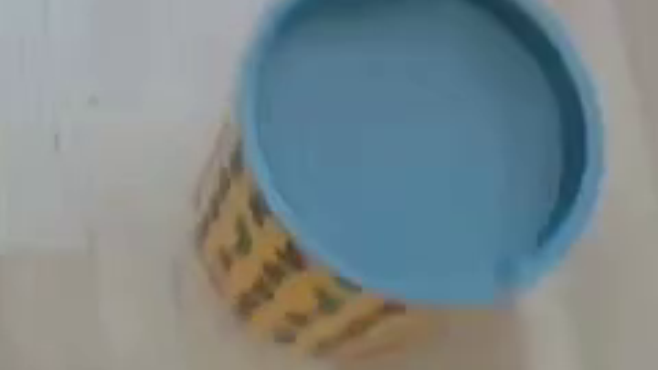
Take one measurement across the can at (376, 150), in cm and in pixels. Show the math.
Physical size ≈ 6.3 cm
Edge pixels: (238, 100), (586, 226)
Apparent size = √((586 - 238)² + (226 - 100)²) = 370 px
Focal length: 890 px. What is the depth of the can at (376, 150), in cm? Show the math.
Depth = focal length · physical size / apparent size = 890 · 6.3 / 370 = 15.2 cm
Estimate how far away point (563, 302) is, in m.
0.212
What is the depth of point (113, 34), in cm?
20.3
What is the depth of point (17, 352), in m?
0.182
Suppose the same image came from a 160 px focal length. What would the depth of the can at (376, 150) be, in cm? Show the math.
Depth = focal length · physical size / apparent size = 160 · 6.3 / 370 = 2.7 cm
